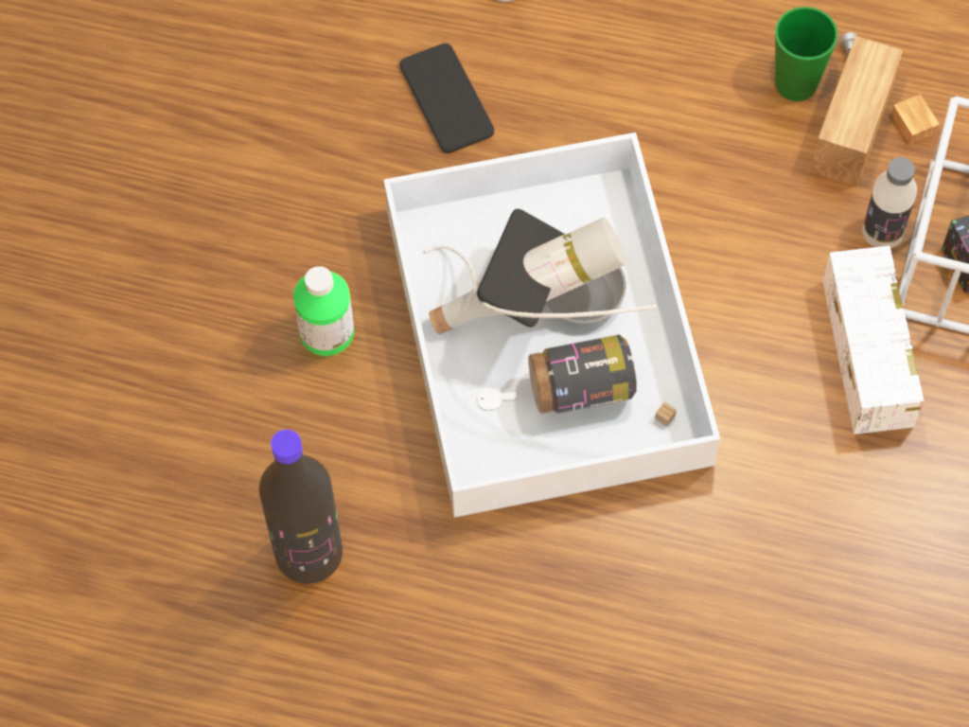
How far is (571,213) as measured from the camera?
2837 millimetres

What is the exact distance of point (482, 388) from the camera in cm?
273.9

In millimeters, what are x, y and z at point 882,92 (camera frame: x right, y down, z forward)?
(469, -320, 2818)

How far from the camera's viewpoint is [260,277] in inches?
110.51

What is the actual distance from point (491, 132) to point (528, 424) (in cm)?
38.5

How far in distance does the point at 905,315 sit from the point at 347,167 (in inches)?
26.92

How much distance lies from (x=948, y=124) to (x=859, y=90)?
14.3cm

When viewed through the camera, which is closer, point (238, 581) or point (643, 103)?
point (238, 581)

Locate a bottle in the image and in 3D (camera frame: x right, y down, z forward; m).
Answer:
(890,204), at (0.463, -0.181, 2.724)

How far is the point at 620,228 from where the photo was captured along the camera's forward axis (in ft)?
9.277

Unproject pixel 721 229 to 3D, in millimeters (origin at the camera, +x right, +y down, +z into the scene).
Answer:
(281, -159, 2829)

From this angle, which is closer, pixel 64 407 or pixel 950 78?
pixel 64 407

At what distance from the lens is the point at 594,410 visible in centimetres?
272.6

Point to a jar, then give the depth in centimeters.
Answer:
(583, 375), 266.7 centimeters

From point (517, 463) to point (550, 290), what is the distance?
0.653 ft

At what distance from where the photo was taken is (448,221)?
9.298 feet

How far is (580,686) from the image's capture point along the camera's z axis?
8.491ft

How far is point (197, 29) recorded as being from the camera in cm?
295.7
